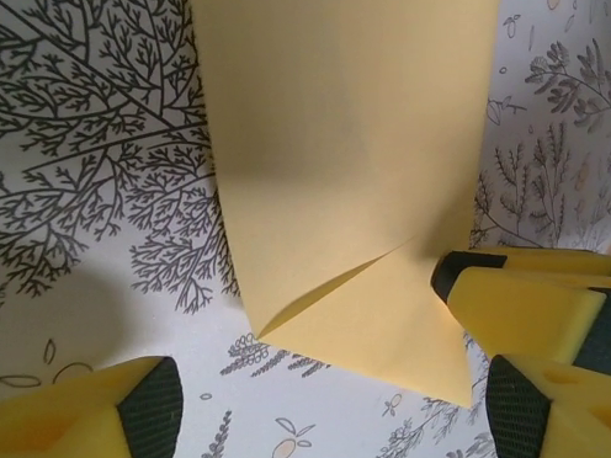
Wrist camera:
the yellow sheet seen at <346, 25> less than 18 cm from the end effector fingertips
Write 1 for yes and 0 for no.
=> 1
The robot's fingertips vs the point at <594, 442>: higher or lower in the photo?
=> higher
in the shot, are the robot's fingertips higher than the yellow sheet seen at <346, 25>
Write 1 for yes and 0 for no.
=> 0
